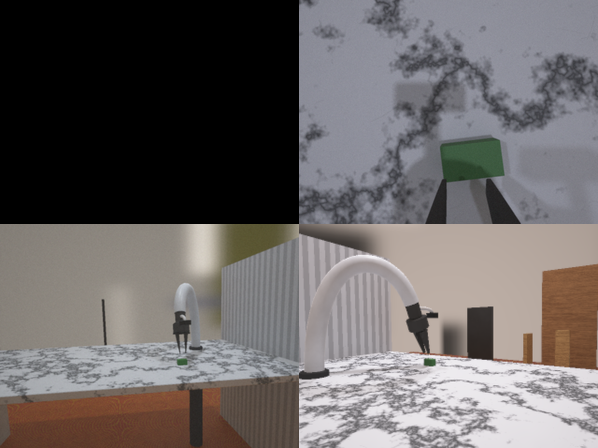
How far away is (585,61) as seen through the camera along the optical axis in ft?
0.642

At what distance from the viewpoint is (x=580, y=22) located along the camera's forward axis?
19.7 cm

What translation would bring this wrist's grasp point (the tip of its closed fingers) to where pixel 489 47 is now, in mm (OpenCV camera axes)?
(26, -106, 58)

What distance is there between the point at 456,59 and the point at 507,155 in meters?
0.097

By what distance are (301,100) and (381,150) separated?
0.287 feet

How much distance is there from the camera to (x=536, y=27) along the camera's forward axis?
198 millimetres

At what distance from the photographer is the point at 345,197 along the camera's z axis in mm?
195

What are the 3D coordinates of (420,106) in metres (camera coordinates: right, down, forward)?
(-0.025, -0.005, 0.197)

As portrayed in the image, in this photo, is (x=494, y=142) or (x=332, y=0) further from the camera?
(x=332, y=0)

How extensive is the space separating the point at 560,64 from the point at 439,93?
0.111 m

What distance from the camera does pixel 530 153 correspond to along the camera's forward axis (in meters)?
0.193

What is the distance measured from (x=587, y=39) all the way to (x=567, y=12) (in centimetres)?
3.1

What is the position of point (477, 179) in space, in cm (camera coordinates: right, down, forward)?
(2.5, 6.0, 19.3)

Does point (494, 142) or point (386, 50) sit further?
point (386, 50)

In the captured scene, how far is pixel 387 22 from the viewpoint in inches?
7.95

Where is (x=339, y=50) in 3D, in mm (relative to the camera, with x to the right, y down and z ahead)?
(-100, -57, 202)

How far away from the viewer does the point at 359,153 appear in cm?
19.7

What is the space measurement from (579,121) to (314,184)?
0.796 feet

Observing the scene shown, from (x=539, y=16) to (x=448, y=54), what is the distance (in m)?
0.090

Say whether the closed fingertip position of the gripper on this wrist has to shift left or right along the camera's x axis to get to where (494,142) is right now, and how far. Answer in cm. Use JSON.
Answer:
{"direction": "right", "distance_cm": 2.4}

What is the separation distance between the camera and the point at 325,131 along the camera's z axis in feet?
0.651

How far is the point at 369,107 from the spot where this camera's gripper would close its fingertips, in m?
0.114

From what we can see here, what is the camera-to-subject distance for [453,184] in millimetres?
193
